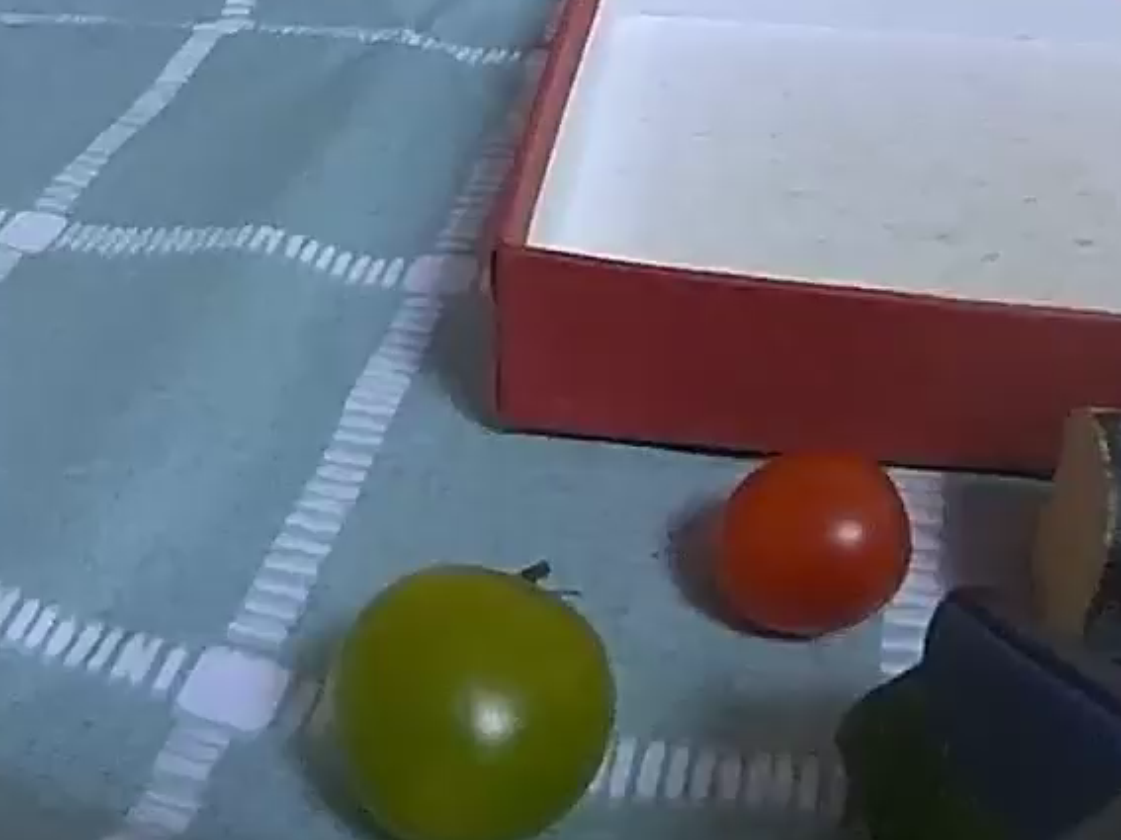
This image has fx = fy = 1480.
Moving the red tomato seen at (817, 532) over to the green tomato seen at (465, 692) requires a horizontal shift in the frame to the left.
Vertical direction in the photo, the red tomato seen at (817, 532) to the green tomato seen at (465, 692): down.
